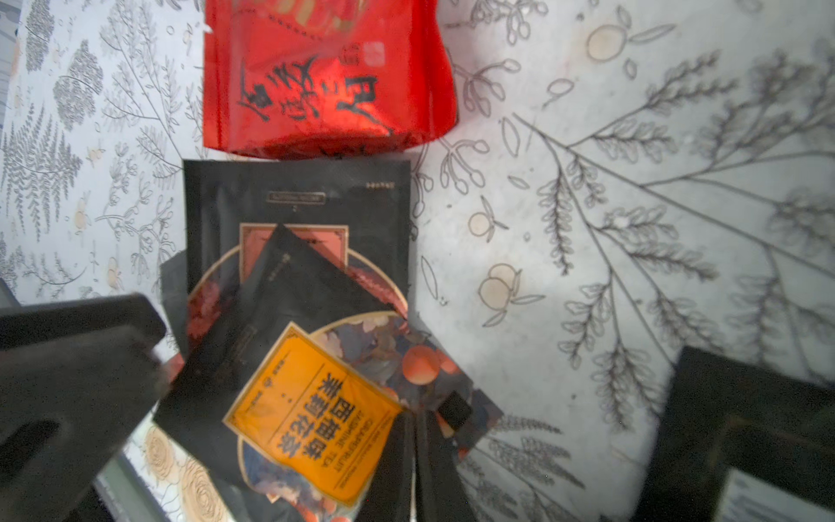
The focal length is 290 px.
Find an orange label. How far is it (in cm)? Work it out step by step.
Position in the image: (308, 412)
Endpoints: (285, 464), (351, 370)
Size in the image = √((351 − 285)² + (464 − 370)²) = 115 px
Physical size ≈ 3.7 cm
Distance from the camera = focal length × physical size / size in the image = 290 × 3.7 / 115 = 9.3 cm
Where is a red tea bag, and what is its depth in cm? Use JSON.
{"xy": [328, 77], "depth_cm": 8.3}
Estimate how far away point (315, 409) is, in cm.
9.4
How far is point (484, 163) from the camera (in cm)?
9.2
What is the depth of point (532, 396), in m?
0.086
